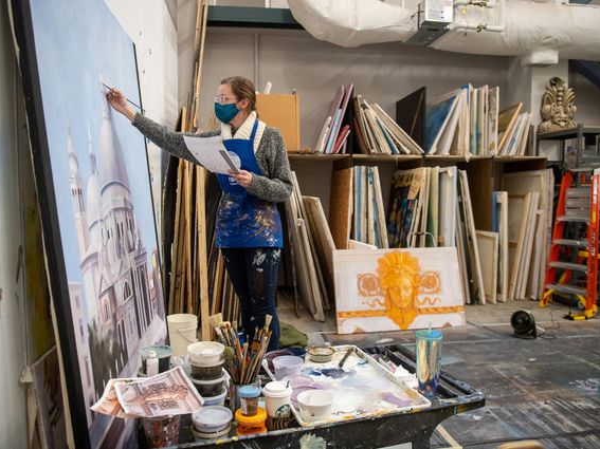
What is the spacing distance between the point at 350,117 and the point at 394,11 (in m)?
0.84

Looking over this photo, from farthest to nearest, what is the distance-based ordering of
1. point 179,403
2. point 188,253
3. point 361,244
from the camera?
point 361,244 > point 188,253 > point 179,403

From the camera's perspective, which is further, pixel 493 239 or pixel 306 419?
pixel 493 239

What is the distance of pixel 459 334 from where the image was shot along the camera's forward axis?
118 inches

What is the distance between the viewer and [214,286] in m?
2.84

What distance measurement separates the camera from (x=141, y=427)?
114 cm

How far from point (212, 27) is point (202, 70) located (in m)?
0.35

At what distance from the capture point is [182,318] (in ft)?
6.97

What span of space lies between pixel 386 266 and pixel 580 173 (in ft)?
6.36

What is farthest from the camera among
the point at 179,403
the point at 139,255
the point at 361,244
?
the point at 361,244

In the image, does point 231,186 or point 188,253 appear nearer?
point 231,186

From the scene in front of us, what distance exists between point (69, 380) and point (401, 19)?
3351 millimetres

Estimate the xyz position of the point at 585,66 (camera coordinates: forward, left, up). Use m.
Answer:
(4.29, -2.62, 1.46)

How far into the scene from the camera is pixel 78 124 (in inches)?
46.9

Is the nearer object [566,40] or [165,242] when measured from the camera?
[165,242]

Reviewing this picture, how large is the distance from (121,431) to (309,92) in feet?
11.0

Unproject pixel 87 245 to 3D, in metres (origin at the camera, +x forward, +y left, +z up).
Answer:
(1.16, 0.53, -0.05)

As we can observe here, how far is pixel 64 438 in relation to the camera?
1159 millimetres

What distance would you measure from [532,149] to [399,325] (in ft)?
7.26

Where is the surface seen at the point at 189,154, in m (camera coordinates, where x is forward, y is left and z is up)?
(1.83, 0.44, 0.28)

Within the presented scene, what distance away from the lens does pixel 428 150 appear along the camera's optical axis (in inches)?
150

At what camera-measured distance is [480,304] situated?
3.80 m

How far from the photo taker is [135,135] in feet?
6.08
